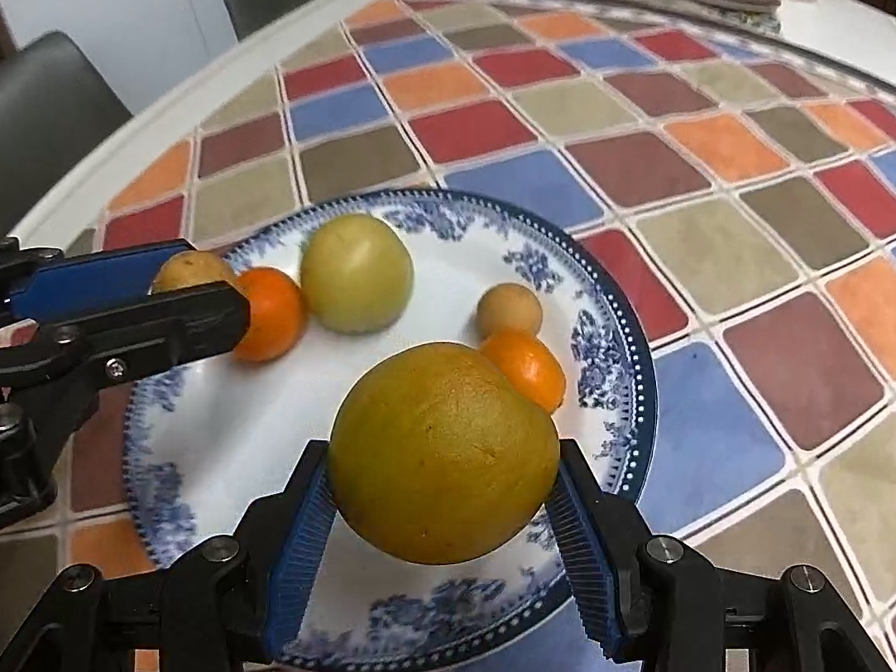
**How wide does the green fruit @ (357, 272) measure?**
4.6 cm

**How wide does the large yellow fruit @ (440, 459) measure?**
4.7 cm

**Tell me how far into the scene the blue-and-white plate @ (215, 433) sits, measured from the camera.**
19.2 cm

